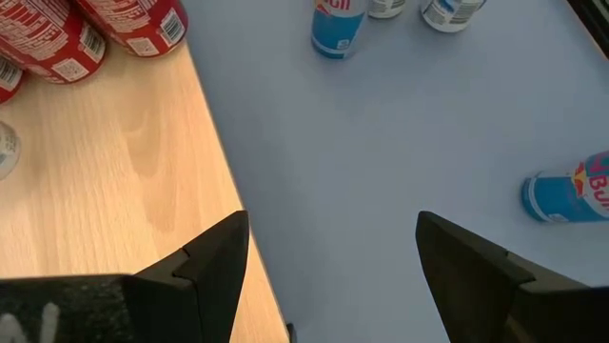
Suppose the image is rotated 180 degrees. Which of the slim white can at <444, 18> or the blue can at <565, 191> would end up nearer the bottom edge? the slim white can
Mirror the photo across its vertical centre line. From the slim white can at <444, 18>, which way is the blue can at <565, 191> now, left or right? left
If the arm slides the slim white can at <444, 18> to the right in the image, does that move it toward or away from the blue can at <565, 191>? toward
